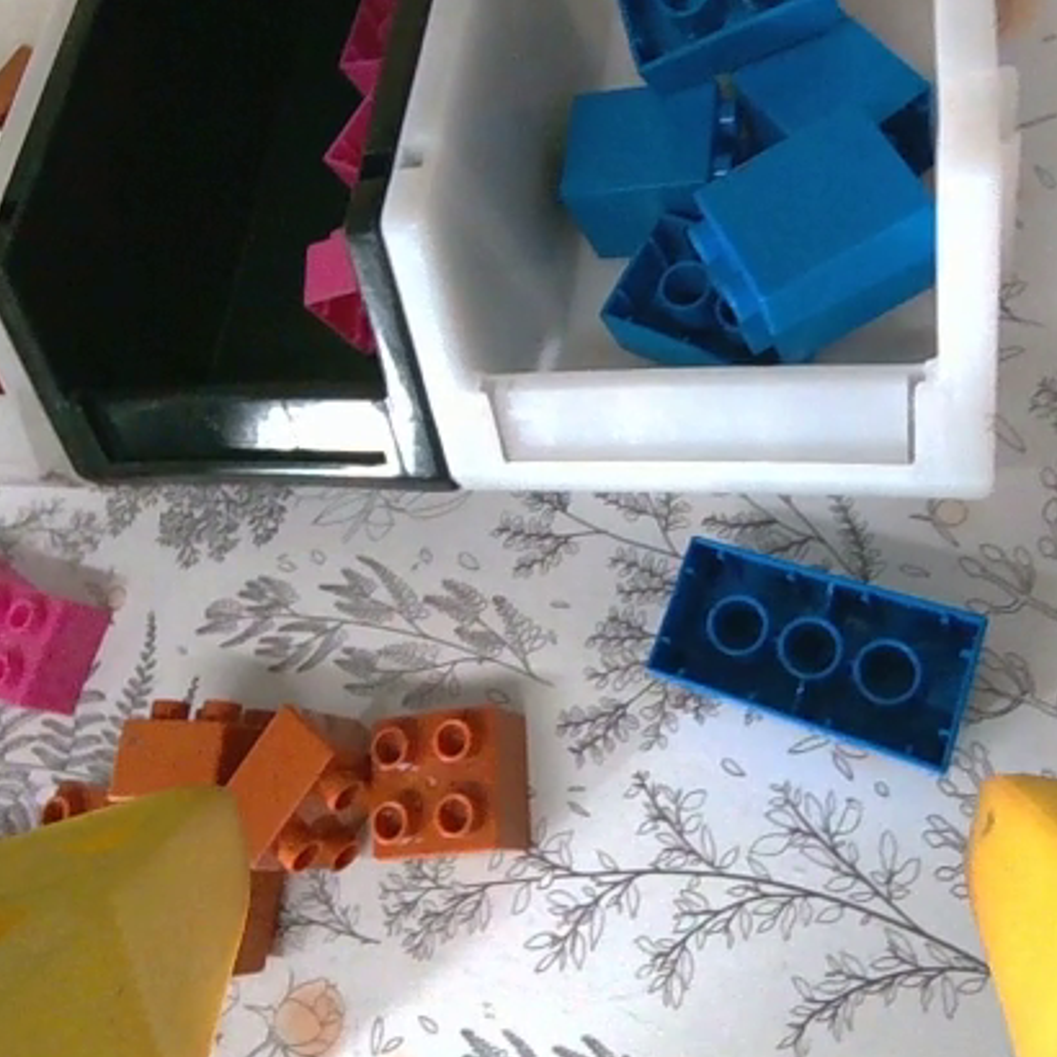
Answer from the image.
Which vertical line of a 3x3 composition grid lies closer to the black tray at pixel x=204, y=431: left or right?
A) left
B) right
A) left
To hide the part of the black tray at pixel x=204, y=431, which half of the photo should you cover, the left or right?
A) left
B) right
A) left
